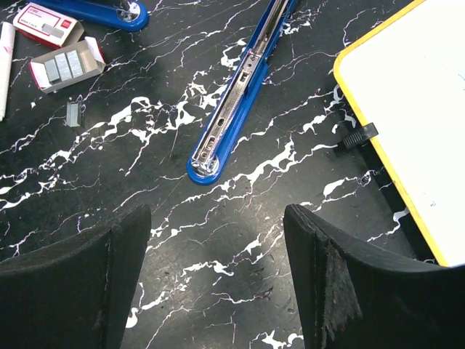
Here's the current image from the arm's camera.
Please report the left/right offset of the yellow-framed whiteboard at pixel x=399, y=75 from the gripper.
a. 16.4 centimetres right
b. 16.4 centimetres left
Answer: a
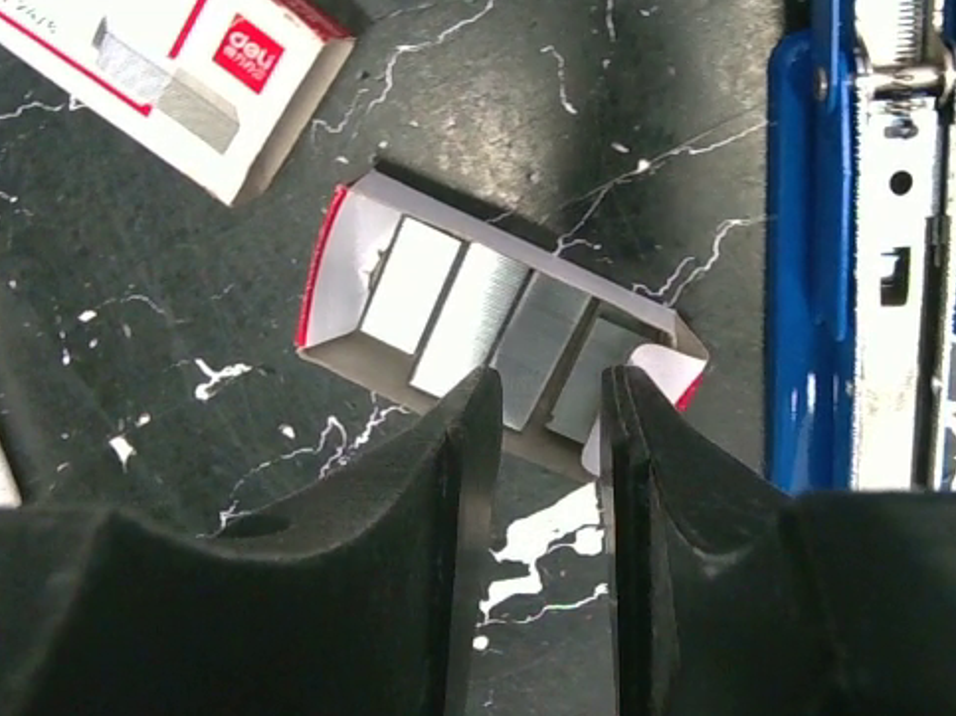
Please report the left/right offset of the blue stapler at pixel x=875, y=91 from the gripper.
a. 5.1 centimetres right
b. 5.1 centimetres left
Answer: a
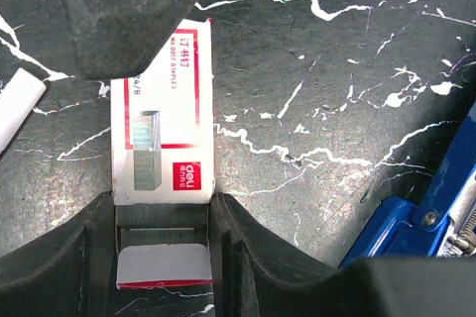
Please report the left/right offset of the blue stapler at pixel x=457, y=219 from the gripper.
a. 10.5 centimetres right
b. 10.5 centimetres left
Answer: a
